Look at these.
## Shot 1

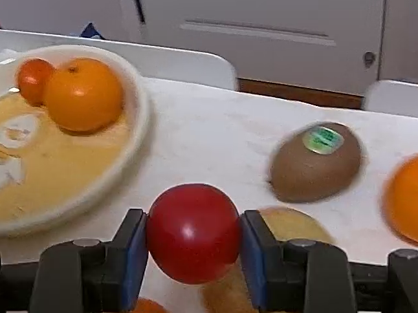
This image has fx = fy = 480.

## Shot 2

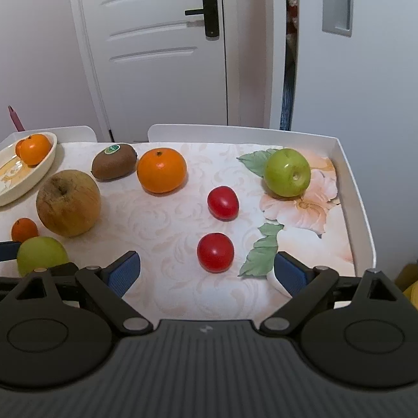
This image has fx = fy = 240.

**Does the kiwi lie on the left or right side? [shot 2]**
left

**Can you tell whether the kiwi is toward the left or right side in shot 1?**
right

